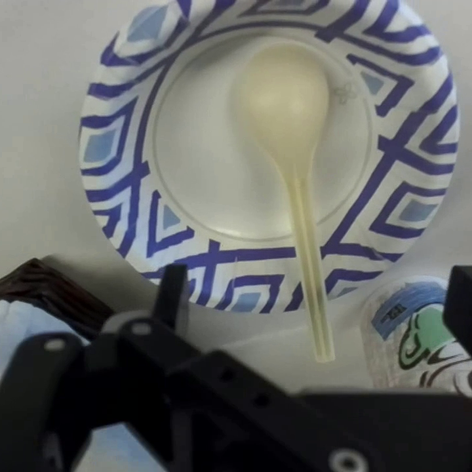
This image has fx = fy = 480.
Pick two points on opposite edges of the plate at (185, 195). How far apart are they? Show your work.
Actual size ≈ 14.8 cm
Edge pixels: (79, 156), (455, 156)
Size in pixels = 455 - 79 = 376 px
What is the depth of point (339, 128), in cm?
21.8
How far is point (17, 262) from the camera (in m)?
0.260
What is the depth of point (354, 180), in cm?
23.1
